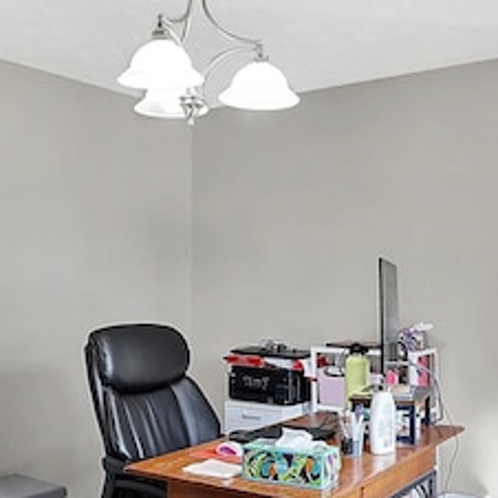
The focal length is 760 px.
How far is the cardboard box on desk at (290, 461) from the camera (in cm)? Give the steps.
Opposite edges: (243, 455), (340, 468)
True size ~ 27.3 cm
Size in the image = sqrt((340 - 243)**2 + (468 - 455)**2) = 98 px
Distance = focal length * true size / size in the image = 760 * 27.3 / 98 = 211.7 cm
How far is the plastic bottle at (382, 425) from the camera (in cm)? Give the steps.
Opposite edges: (382, 387), (382, 455)
True size ~ 22.8 cm
Size in the image = 455 - 387 = 68 px
Distance = focal length * true size / size in the image = 760 * 22.8 / 68 = 254.8 cm
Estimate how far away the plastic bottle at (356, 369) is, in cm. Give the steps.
Opposite edges: (354, 343), (354, 396)
True size ~ 19.4 cm
Size in the image = 396 - 343 = 53 px
Distance = focal length * true size / size in the image = 760 * 19.4 / 53 = 278.2 cm
